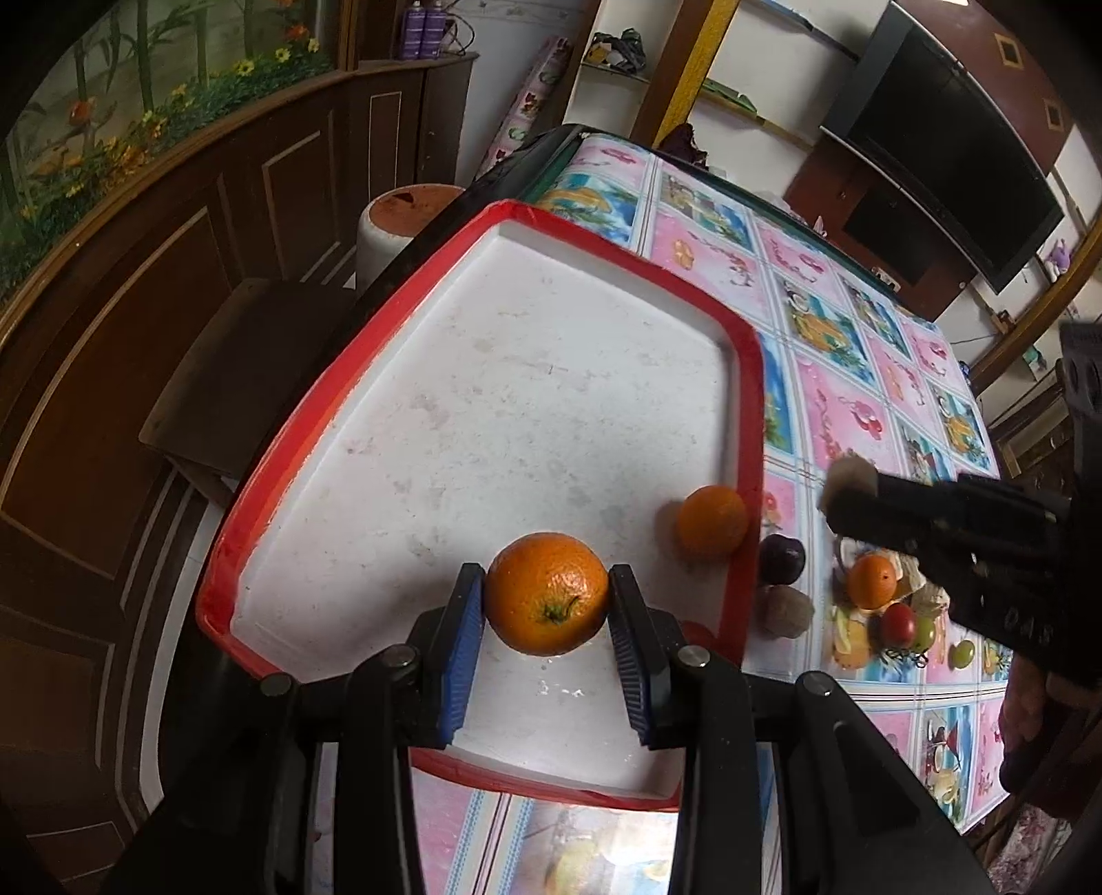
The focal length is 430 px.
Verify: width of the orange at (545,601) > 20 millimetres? Yes.
